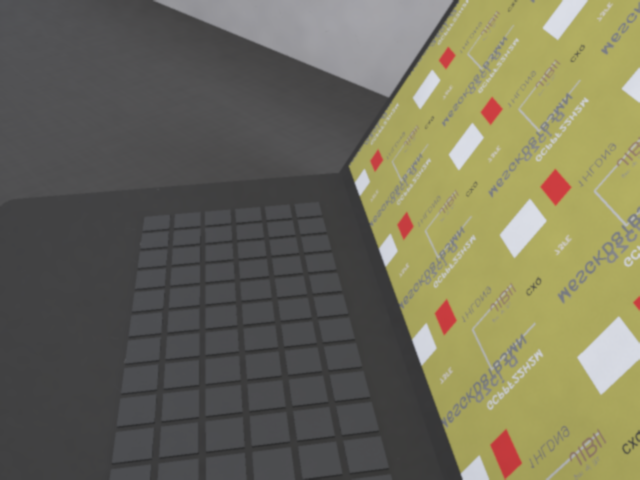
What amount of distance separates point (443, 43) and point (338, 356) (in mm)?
203

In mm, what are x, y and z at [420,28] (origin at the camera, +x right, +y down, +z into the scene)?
(81, -171, 552)

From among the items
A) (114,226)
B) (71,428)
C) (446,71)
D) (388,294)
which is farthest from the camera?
(114,226)

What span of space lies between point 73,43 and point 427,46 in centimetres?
47.1

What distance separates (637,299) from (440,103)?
19.3cm

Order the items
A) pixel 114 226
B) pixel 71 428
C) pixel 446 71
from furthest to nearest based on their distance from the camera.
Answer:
pixel 114 226, pixel 446 71, pixel 71 428

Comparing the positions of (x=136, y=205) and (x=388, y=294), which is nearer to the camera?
(x=388, y=294)

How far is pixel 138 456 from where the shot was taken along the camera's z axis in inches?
11.02

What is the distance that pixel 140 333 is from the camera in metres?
0.34

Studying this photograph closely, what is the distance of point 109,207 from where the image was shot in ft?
1.45

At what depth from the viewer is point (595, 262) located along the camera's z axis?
242 millimetres

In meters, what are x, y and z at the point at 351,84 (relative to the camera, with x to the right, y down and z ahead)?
(0.029, -0.145, 0.637)

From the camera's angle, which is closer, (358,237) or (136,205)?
(358,237)

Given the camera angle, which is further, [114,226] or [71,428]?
[114,226]

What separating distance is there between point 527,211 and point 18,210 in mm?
321

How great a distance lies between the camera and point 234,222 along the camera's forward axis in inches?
16.72

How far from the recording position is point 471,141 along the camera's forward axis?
1.121ft

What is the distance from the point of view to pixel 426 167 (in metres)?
0.37

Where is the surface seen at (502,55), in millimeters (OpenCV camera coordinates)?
(93, -94, 346)

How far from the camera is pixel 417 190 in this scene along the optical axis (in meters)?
0.37

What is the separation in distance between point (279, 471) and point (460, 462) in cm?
7.2

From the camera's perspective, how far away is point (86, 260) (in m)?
0.39
